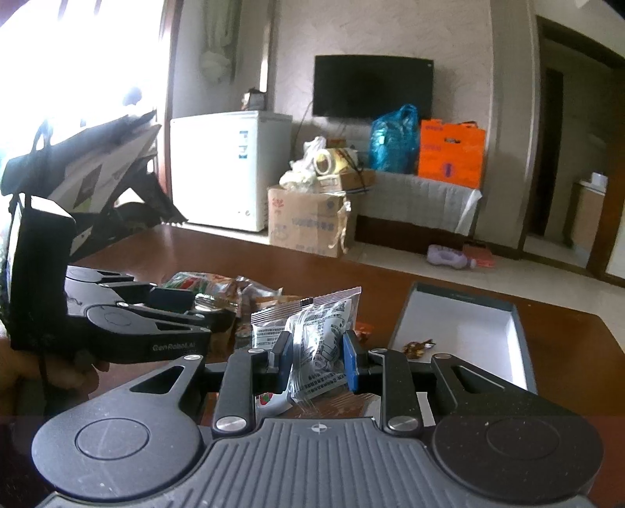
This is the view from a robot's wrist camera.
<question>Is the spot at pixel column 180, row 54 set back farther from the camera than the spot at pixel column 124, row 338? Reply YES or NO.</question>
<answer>YES</answer>
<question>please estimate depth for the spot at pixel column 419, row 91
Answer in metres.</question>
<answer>1.73</answer>
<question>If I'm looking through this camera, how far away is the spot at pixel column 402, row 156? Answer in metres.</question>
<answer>1.73</answer>
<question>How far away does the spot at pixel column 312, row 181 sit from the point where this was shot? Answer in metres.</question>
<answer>1.63</answer>
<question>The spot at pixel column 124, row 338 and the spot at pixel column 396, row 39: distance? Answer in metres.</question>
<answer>2.46</answer>
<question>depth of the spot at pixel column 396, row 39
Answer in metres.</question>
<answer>1.67</answer>
